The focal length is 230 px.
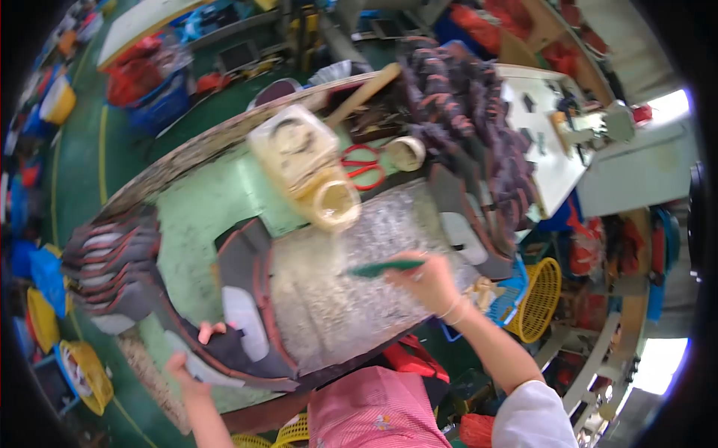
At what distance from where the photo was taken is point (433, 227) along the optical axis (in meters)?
0.46

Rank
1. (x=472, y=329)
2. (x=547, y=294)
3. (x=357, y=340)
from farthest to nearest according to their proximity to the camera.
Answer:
1. (x=547, y=294)
2. (x=357, y=340)
3. (x=472, y=329)

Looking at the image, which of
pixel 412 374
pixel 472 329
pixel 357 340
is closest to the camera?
pixel 472 329

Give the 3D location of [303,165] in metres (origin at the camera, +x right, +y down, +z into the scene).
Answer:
(-0.069, -0.081, 0.324)

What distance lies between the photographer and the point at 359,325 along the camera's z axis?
16.07 inches

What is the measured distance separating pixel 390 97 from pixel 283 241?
39.5 cm

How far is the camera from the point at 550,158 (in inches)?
25.75

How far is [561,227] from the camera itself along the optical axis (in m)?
1.49

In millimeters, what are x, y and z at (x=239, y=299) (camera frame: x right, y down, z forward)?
(-182, 127, 333)

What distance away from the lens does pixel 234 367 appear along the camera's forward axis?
24.4 centimetres

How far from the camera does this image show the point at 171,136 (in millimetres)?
1001

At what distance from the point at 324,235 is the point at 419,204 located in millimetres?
204

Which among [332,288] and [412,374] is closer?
[332,288]

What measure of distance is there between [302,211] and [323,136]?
0.456ft

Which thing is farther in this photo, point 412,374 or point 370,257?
point 412,374

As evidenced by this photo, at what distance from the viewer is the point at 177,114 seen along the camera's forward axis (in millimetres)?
982

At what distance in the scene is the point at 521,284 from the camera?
713mm

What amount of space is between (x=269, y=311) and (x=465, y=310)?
31.2cm

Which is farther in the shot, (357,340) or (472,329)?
(357,340)

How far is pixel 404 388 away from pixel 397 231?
0.49m

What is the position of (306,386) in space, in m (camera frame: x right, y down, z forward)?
(-0.093, 0.343, 0.387)

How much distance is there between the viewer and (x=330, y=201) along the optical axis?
392 mm

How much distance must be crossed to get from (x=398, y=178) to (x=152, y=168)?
506mm
